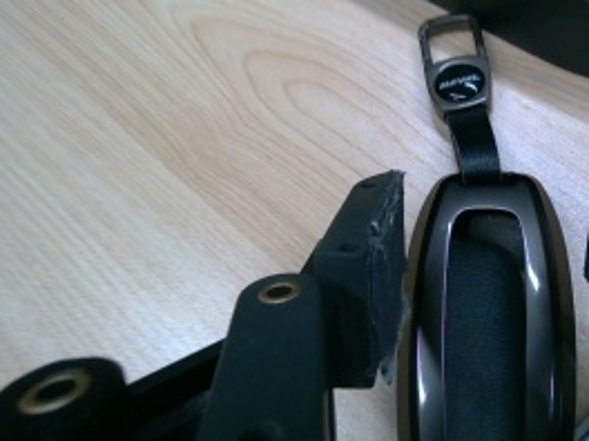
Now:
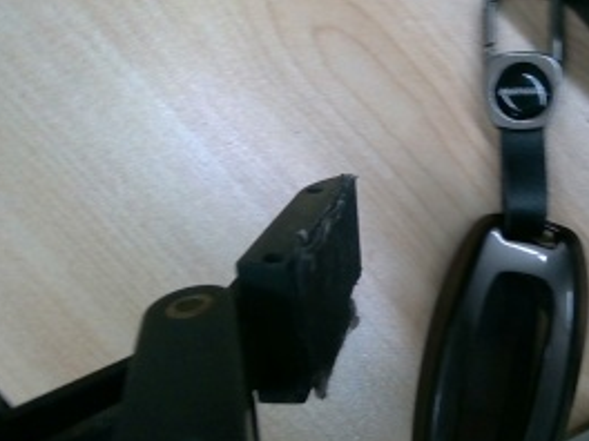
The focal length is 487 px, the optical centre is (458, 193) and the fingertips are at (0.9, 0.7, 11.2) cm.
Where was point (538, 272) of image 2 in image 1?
[500, 206]
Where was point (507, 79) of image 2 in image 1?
[445, 77]
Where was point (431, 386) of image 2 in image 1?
[411, 346]
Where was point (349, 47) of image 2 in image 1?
[314, 91]
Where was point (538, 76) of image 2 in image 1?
[471, 71]
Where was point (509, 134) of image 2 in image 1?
[455, 115]
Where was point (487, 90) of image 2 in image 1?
[431, 93]
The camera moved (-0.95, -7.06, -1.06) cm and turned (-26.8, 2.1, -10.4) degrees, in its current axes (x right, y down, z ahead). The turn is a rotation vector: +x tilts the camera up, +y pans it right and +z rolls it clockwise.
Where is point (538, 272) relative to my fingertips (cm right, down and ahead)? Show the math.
In image 1: (500, 206)
Lens distortion: small
Without the rotation = (500, 206) rotated by (26.8, -2.1, 10.4) degrees = (504, -28)
Disparity in y = -28 - 272 = -300 px
Pixels from centre = -28 - 193 = -221 px
Depth = (focal length * move down - pixels from centre * move ahead) / disparity = (487 * (-7.06) - (-221) * (-1.06)) / (-300) = (-3438.22 - 234.26) / (-300) = -3672.48 / (-300) = 12.2 cm
Right of the camera = (x - centre x) * depth / focal length = (538 - 458) * 12.2 / 487 = 2.0 cm
Down from the camera = (y - centre y) * depth / focal length = (272 - 193) * 12.2 / 487 = 2.0 cm
Offset = (right, down, depth) - fingertips = (2.0, 2.0, 12.2) - (0.9, 0.7, 11.2) = (1.1, 1.3, 1.0) cm
Between the fingers? maybe
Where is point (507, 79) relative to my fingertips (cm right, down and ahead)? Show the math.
In image 1: (445, 77)
Lens distortion: small
Without the rotation = (445, 77) rotated by (26.8, -2.1, 10.4) degrees = (473, -220)
Disparity in y = -220 - 79 = -299 px
Pixels from centre = -220 - 193 = -413 px
Depth = (focal length * move down - pixels from centre * move ahead) / disparity = (487 * (-7.06) - (-413) * (-1.06)) / (-299) = (-3438.22 - 437.78) / (-299) = -3876 / (-299) = 13.0 cm
Right of the camera = (x - centre x) * depth / focal length = (507 - 458) * 13.0 / 487 = 1.3 cm
Down from the camera = (y - centre y) * depth / focal length = (79 - 193) * 13.0 / 487 = -3.0 cm
Offset = (right, down, depth) - fingertips = (1.3, -3.0, 13.0) - (0.9, 0.7, 11.2) = (0.4, -3.7, 1.8) cm
Between the fingers? no
